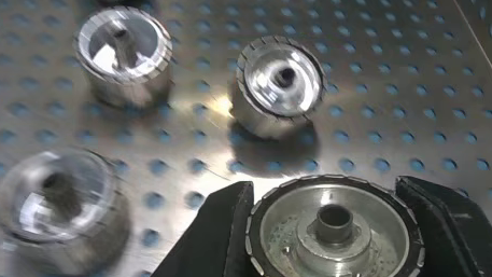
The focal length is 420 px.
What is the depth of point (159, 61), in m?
0.171
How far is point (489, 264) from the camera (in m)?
0.067
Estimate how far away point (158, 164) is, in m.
0.164
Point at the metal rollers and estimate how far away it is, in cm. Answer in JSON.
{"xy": [333, 266], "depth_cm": 8.2}
